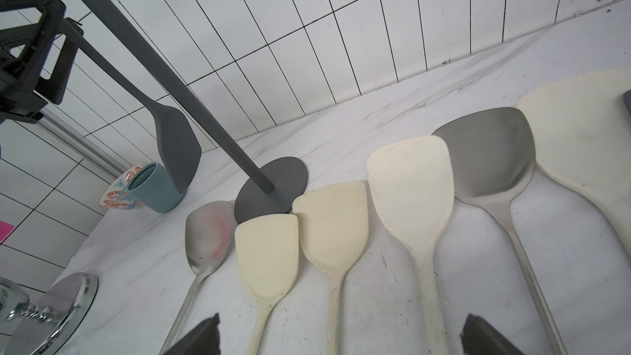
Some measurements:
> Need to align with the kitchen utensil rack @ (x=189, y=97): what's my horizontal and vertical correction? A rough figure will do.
left 7 inches; up 2 inches
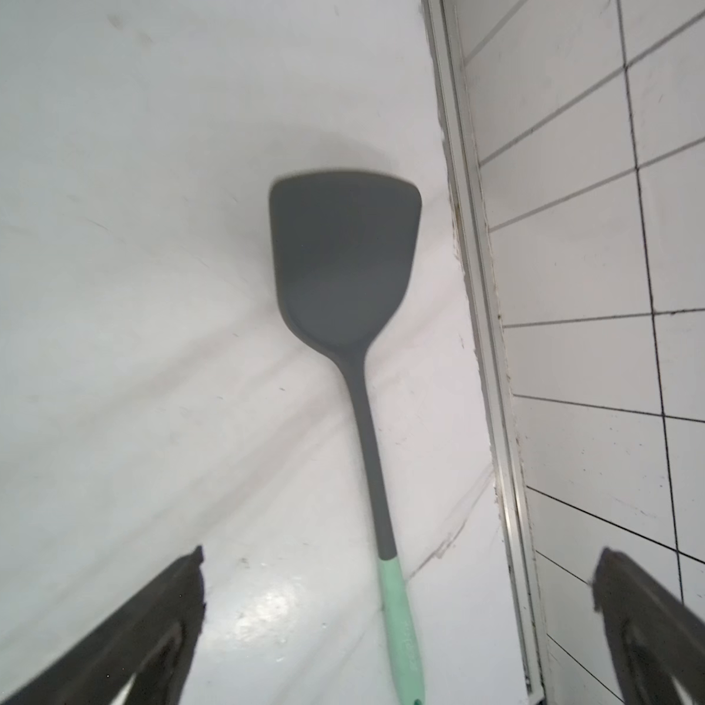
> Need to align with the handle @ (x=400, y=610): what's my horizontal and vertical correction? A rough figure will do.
right 0 inches; down 6 inches
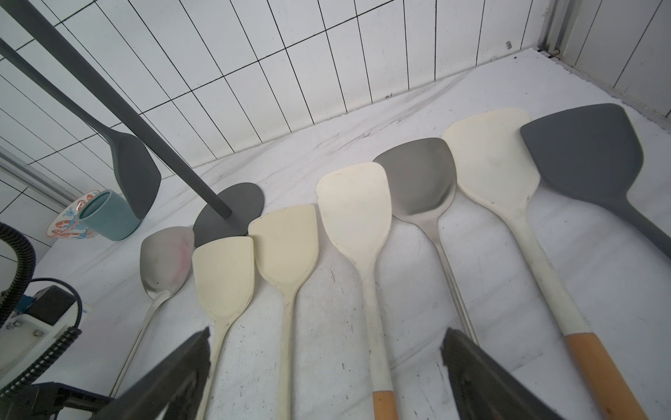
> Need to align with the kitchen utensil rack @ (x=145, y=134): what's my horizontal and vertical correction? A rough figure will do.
left 9 inches; up 1 inch
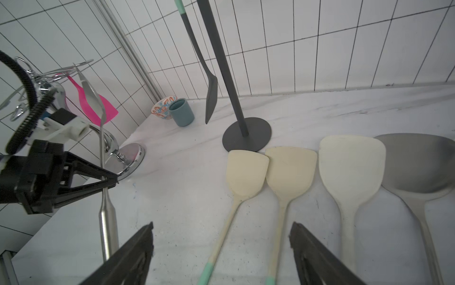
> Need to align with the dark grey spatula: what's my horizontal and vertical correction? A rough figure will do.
left 1 inch; up 0 inches
